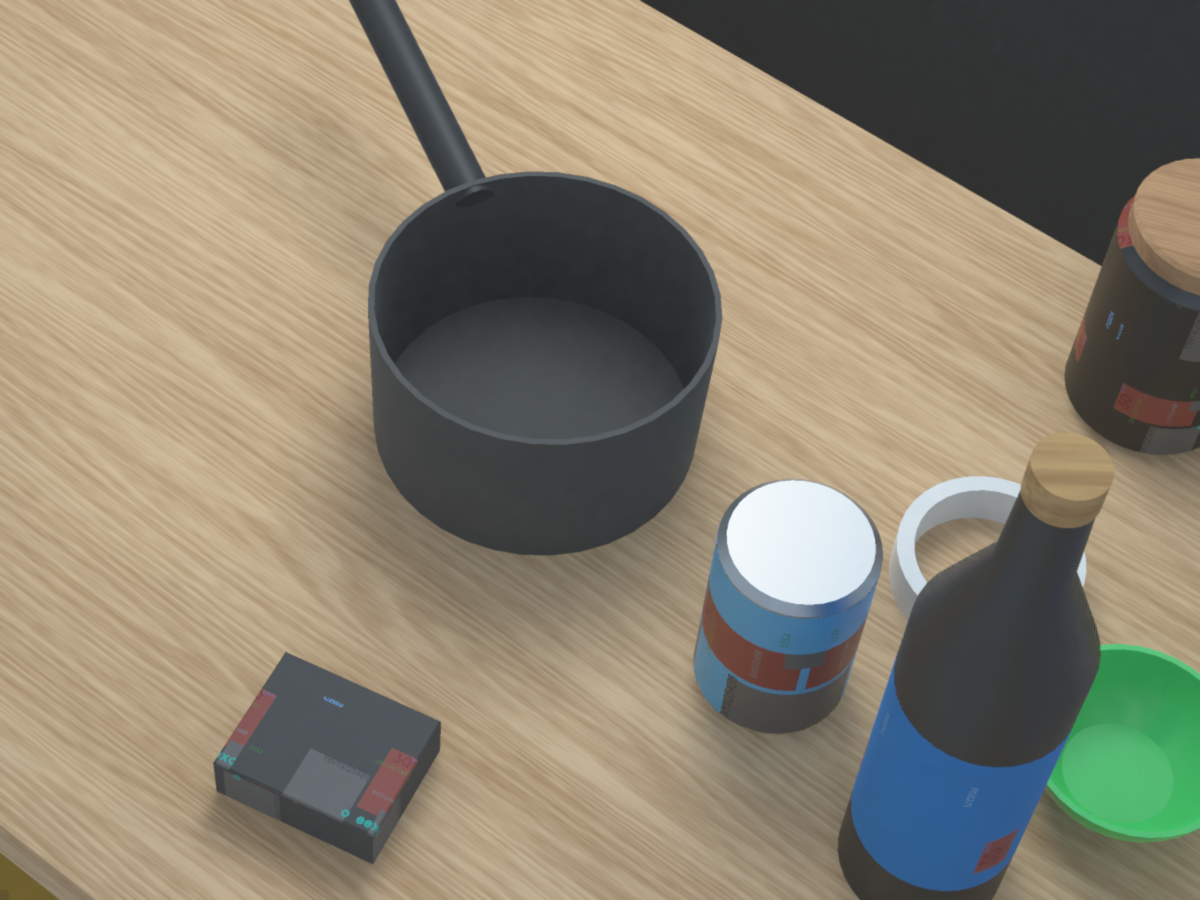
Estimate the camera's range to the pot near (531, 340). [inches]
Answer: roughly 49.1 inches
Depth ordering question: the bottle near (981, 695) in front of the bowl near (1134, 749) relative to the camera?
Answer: yes
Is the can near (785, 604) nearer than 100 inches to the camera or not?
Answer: yes
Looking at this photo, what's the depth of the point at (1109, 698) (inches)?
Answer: roughly 44.6 inches
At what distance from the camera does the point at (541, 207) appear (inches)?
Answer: roughly 47.7 inches
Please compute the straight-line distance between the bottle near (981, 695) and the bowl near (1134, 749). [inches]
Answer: roughly 9.5 inches
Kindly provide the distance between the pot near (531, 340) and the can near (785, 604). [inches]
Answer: roughly 10.7 inches
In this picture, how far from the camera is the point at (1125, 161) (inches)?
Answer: roughly 61.7 inches
